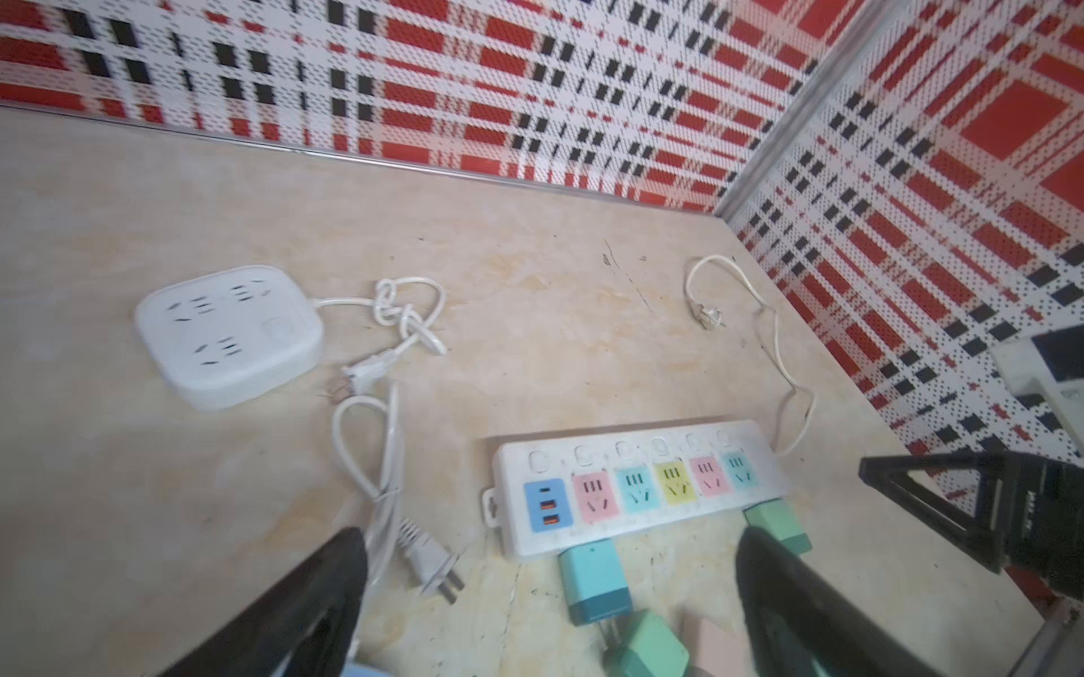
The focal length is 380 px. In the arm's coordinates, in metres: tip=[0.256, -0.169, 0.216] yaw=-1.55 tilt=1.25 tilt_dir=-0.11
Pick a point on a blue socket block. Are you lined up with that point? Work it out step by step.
Blue socket block: pixel (547, 501)
Going straight down, the gripper lands at: (431, 652)
Offset right in the image ≈ 0.067 m
Offset up in the image ≈ 0.084 m
Image right, in the arm's axes = (cos(yaw), sin(yaw)) = (cos(-1.55), sin(-1.55)) = (0.021, -1.000)
Image up, in the arm's axes = (-sin(yaw), cos(yaw)) = (1.000, 0.021)
Move = offset right × image right + offset up × image up = 0.067 × (0.021, -1.000) + 0.084 × (1.000, 0.021) = (0.085, -0.065) m
New position = tip + move = (0.256, -0.169) + (0.085, -0.065) = (0.341, -0.234) m
Length of the move = √(0.085² + (-0.065)²) = 0.107 m
Lined up (within 0.02 m)? 0.107 ≥ 0.02, so no
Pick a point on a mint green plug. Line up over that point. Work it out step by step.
Mint green plug: pixel (769, 515)
Going straight down, the gripper lands at: (431, 652)
Offset right in the image ≈ 0.294 m
Offset up in the image ≈ 0.102 m
Image right, in the arm's axes = (cos(yaw), sin(yaw)) = (cos(-1.55), sin(-1.55)) = (0.021, -1.000)
Image up, in the arm's axes = (-sin(yaw), cos(yaw)) = (1.000, 0.021)
Move = offset right × image right + offset up × image up = 0.294 × (0.021, -1.000) + 0.102 × (1.000, 0.021) = (0.108, -0.292) m
New position = tip + move = (0.256, -0.169) + (0.108, -0.292) = (0.364, -0.461) m
Length of the move = √(0.108² + (-0.292)²) = 0.311 m
Lined up already (within 0.02 m)? 0.311 ≥ 0.02, so no
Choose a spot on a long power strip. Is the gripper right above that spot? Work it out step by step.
Long power strip: pixel (589, 487)
Going straight down, the gripper lands at: (431, 652)
Offset right in the image ≈ 0.101 m
Offset up in the image ≈ 0.098 m
Image right, in the arm's axes = (cos(yaw), sin(yaw)) = (cos(-1.55), sin(-1.55)) = (0.021, -1.000)
Image up, in the arm's axes = (-sin(yaw), cos(yaw)) = (1.000, 0.021)
Move = offset right × image right + offset up × image up = 0.101 × (0.021, -1.000) + 0.098 × (1.000, 0.021) = (0.100, -0.099) m
New position = tip + move = (0.256, -0.169) + (0.100, -0.099) = (0.356, -0.268) m
Length of the move = √(0.100² + (-0.099)²) = 0.141 m
Lined up (within 0.02 m)? 0.141 ≥ 0.02, so no
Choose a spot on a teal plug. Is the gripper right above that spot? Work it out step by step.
Teal plug: pixel (593, 576)
Going straight down, the gripper lands at: (431, 652)
Offset right in the image ≈ 0.101 m
Offset up in the image ≈ 0.040 m
Image right, in the arm's axes = (cos(yaw), sin(yaw)) = (cos(-1.55), sin(-1.55)) = (0.021, -1.000)
Image up, in the arm's axes = (-sin(yaw), cos(yaw)) = (1.000, 0.021)
Move = offset right × image right + offset up × image up = 0.101 × (0.021, -1.000) + 0.040 × (1.000, 0.021) = (0.042, -0.100) m
New position = tip + move = (0.256, -0.169) + (0.042, -0.100) = (0.298, -0.269) m
Length of the move = √(0.042² + (-0.100)²) = 0.108 m
Lined up (within 0.02 m)? 0.108 ≥ 0.02, so no
